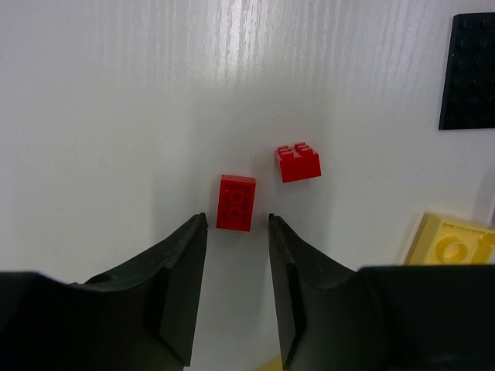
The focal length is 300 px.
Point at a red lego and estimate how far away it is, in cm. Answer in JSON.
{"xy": [236, 199], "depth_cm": 14.0}
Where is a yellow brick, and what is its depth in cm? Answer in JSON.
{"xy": [449, 241], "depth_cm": 14.0}
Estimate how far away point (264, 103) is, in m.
0.135
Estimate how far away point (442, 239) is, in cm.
14.0
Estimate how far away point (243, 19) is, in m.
0.126
